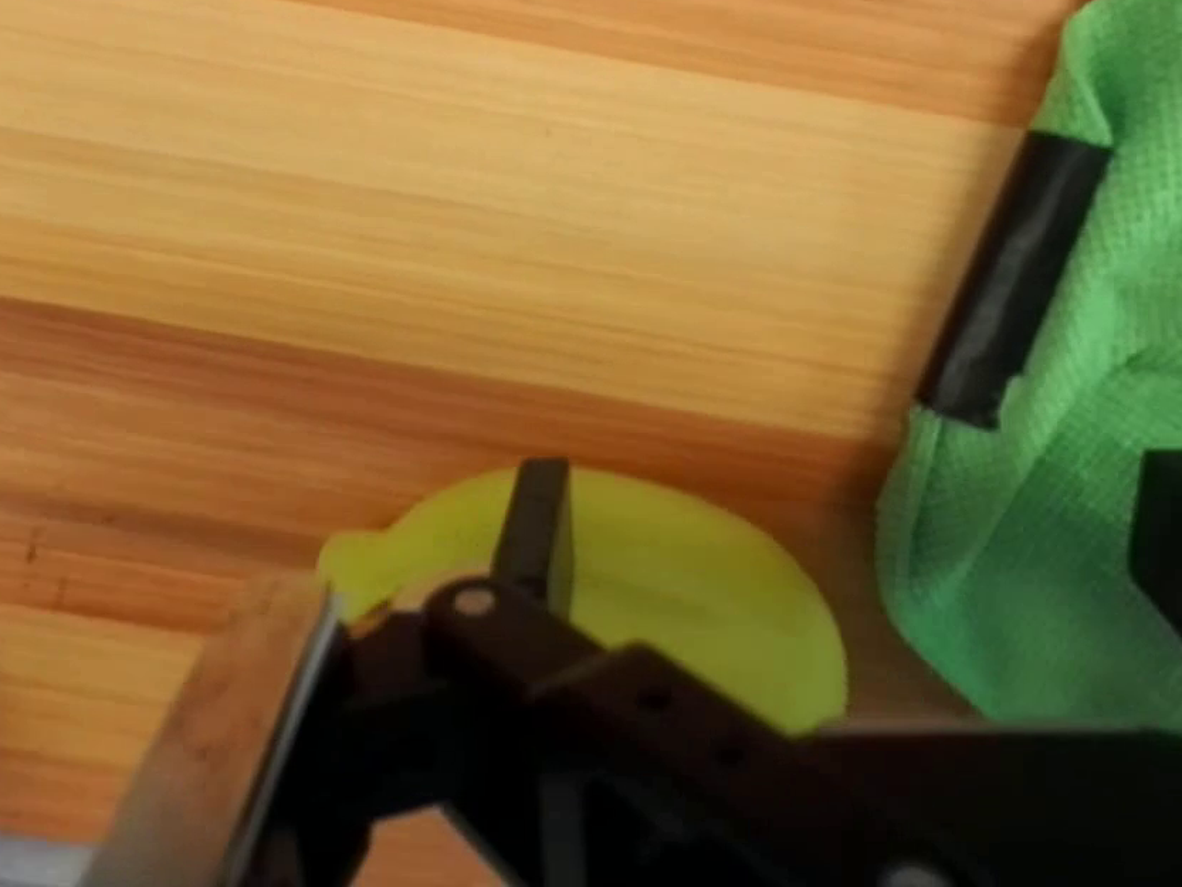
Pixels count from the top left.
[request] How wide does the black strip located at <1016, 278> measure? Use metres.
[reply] 0.015 metres
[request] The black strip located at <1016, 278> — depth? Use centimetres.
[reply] 18.0 centimetres
